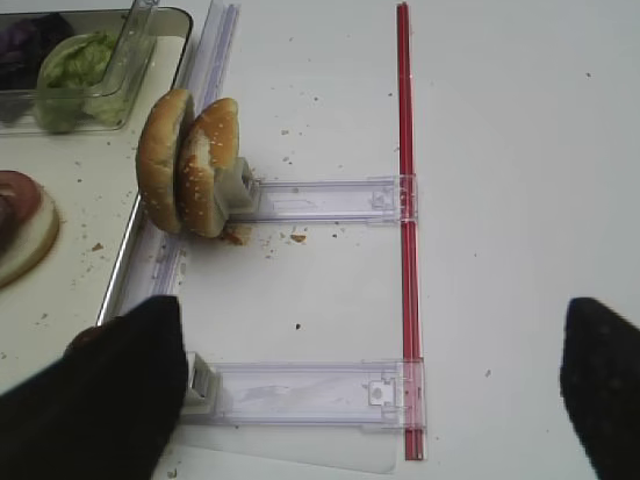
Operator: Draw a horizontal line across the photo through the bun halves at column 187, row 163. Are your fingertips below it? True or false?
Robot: True.
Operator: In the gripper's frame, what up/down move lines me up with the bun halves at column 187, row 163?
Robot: It's 3.8 cm down.
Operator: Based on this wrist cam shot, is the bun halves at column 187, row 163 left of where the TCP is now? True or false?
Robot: true
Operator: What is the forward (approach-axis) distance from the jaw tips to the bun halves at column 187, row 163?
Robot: 21.9 cm or so.
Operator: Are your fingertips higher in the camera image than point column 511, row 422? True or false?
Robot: True.
